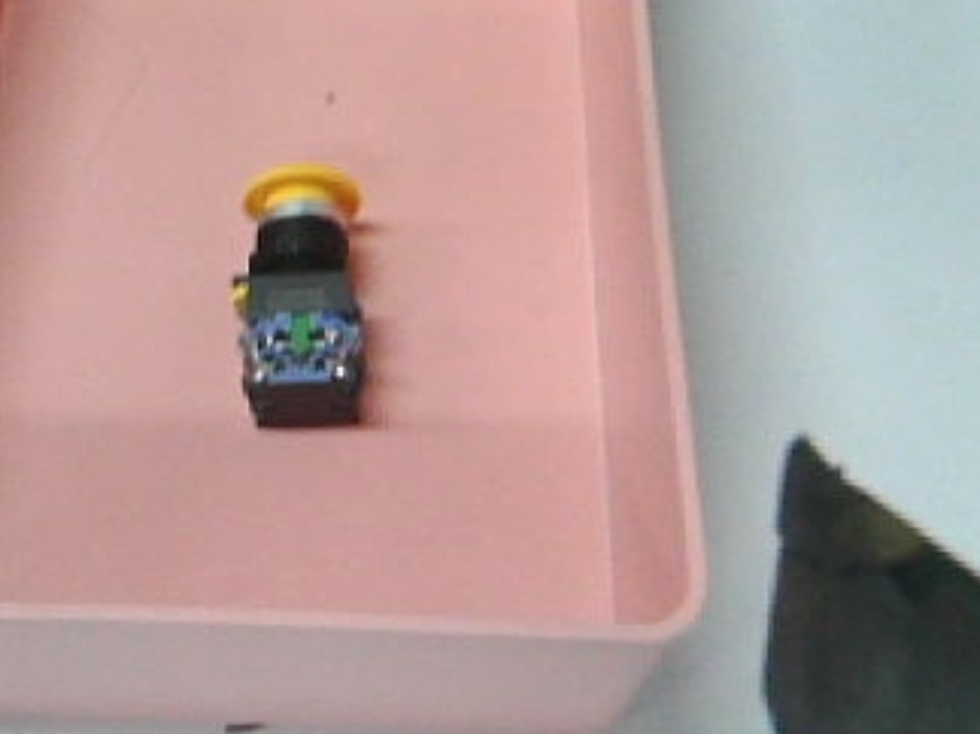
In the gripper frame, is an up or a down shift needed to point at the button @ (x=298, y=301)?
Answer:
Down.
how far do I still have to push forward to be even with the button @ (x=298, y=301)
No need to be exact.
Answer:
31 cm.
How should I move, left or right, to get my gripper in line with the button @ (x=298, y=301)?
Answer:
Left.
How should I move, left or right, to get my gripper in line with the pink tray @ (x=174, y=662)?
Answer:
Left.
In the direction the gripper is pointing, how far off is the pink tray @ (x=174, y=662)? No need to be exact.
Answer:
19 cm.
